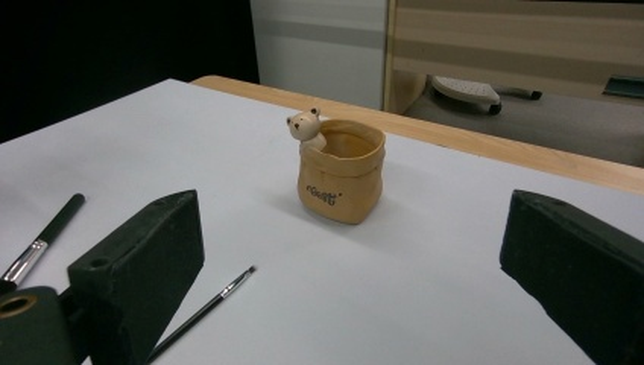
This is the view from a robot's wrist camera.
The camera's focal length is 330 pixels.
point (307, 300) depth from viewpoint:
0.254 meters
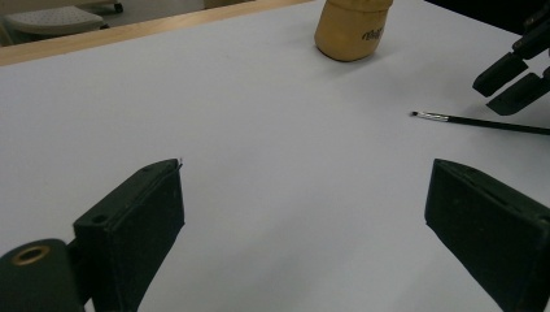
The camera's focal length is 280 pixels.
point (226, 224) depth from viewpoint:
0.184 meters
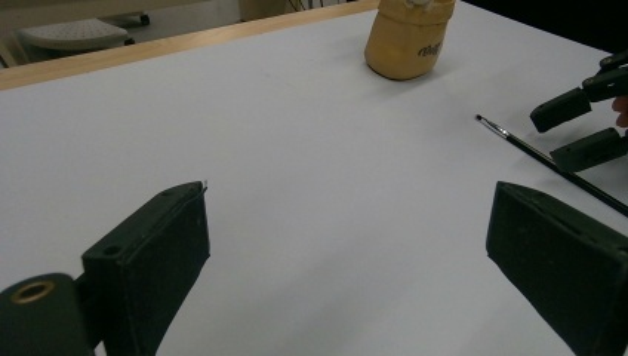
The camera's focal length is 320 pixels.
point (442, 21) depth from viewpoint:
0.319 meters
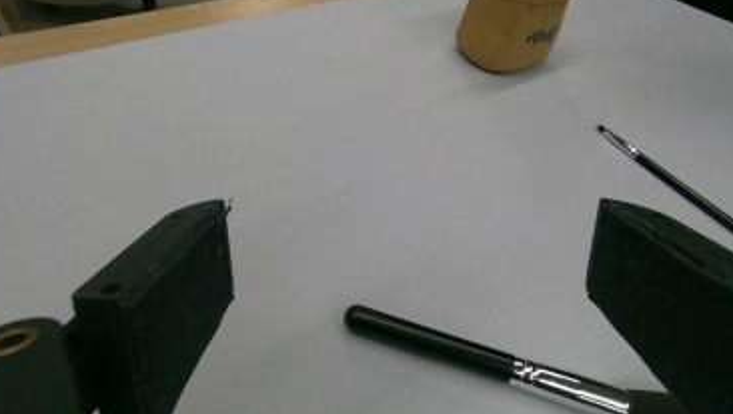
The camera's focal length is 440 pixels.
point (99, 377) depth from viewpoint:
0.063 meters
